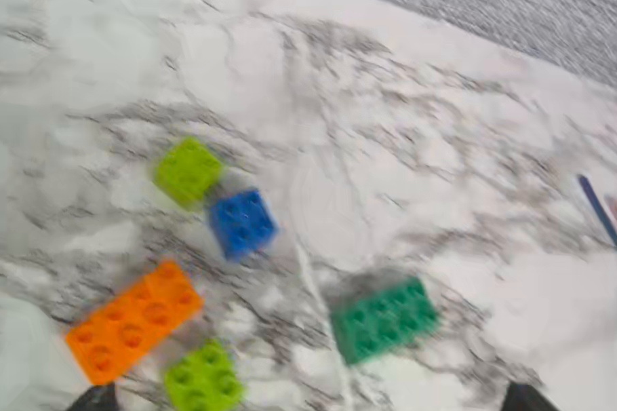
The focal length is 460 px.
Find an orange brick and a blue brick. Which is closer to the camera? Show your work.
Orange brick: pixel (137, 319), depth ≈ 23.8 cm
Blue brick: pixel (241, 220), depth ≈ 27.5 cm
Comparison: 23.8 < 27.5
Answer: orange brick
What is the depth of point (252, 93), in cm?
34.7
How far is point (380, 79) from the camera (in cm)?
40.2
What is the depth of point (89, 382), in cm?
22.7
